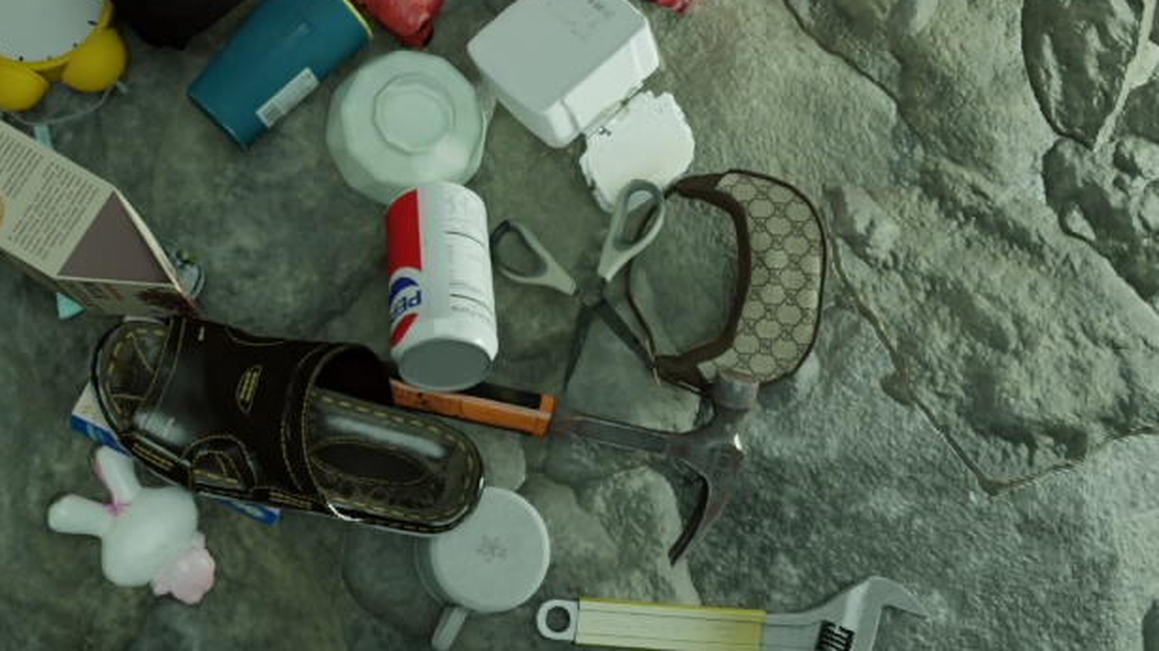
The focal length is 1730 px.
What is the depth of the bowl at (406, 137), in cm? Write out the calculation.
Edges: (326, 127), (487, 127)
Physical span parallel to the image plane ≈ 11.3 cm
Span in pixels = 487 - 326 = 161 px
Depth = focal length × physical span / span in pixels = 1730 × 11.3 / 161 = 121.4 cm
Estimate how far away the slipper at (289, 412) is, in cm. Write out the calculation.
Edges: (90, 382), (480, 457)
Physical span parallel to the image plane ≈ 25.4 cm
Span in pixels = √((480 - 90)² + (457 - 382)²) = 397 px
Depth = focal length × physical span / span in pixels = 1730 × 25.4 / 397 = 110.7 cm
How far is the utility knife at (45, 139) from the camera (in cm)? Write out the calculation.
Edges: (38, 123), (70, 317)
Physical span parallel to the image plane ≈ 13.7 cm
Span in pixels = √((70 - 38)² + (317 - 123)²) = 197 px
Depth = focal length × physical span / span in pixels = 1730 × 13.7 / 197 = 120.3 cm
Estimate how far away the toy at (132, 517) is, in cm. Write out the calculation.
Edges: (65, 495), (197, 603)
Physical span parallel to the image plane ≈ 11.4 cm
Span in pixels = √((197 - 65)² + (603 - 495)²) = 171 px
Depth = focal length × physical span / span in pixels = 1730 × 11.4 / 171 = 115.3 cm
